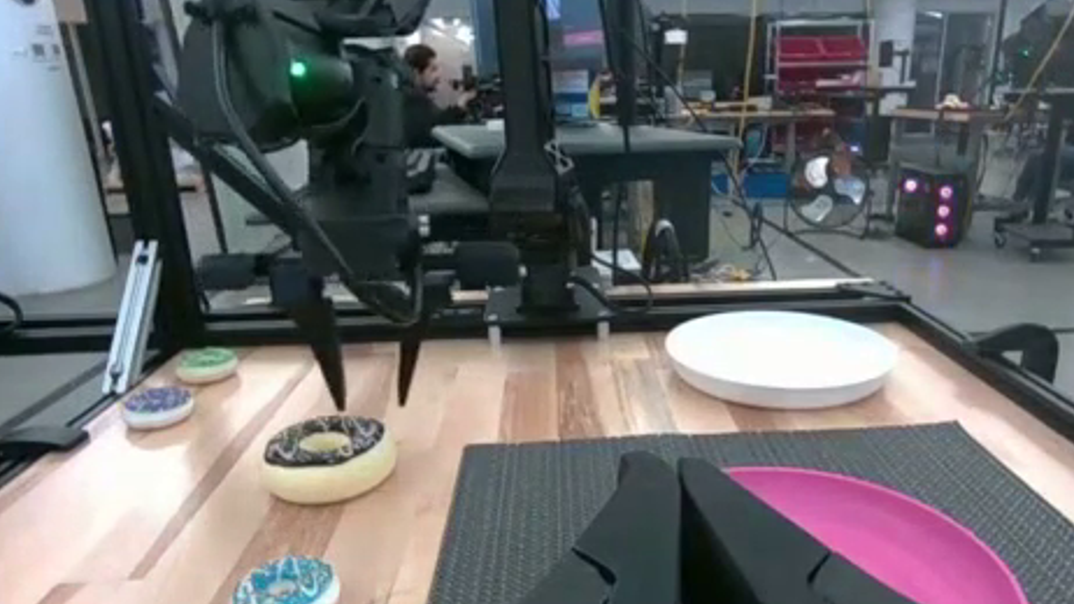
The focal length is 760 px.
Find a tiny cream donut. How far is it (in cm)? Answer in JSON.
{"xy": [328, 456], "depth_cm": 46.0}
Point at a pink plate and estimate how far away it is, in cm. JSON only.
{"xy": [896, 537], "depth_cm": 39.4}
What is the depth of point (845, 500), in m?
0.416
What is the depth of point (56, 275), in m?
2.881
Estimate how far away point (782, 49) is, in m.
3.523
